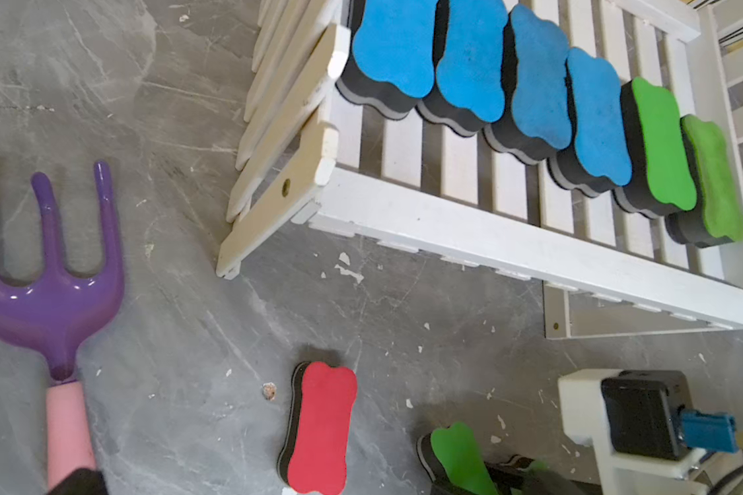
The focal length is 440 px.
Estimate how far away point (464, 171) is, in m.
0.210
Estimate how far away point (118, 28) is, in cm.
30.3
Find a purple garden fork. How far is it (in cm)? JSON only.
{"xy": [47, 315], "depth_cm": 24.1}
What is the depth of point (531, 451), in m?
0.348
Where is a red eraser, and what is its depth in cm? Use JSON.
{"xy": [311, 466], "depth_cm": 26.2}
